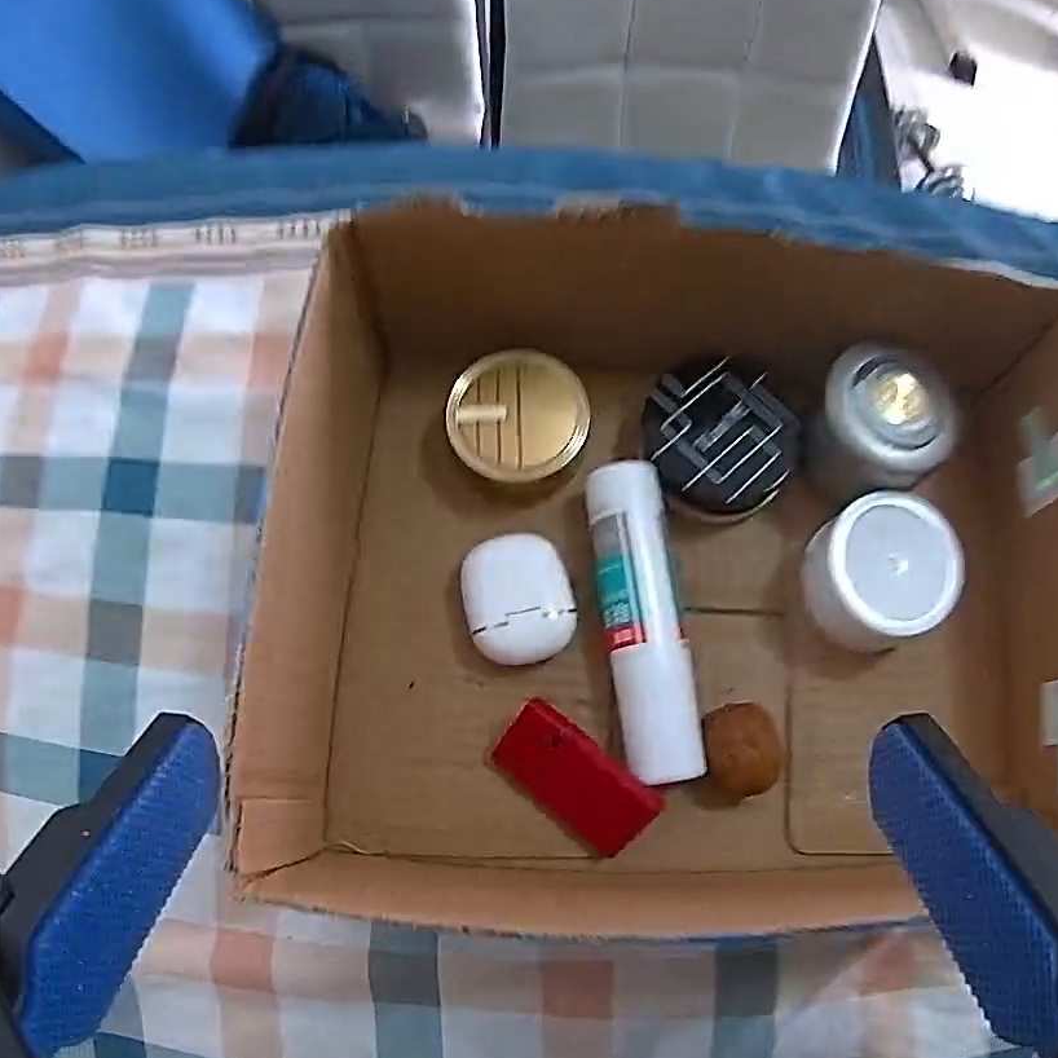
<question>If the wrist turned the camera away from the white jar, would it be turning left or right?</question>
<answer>Left.</answer>
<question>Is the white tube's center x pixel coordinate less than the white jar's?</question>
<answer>Yes.</answer>
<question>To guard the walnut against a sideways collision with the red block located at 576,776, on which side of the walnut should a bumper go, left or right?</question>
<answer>Left.</answer>
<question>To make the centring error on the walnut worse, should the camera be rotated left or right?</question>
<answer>Left.</answer>
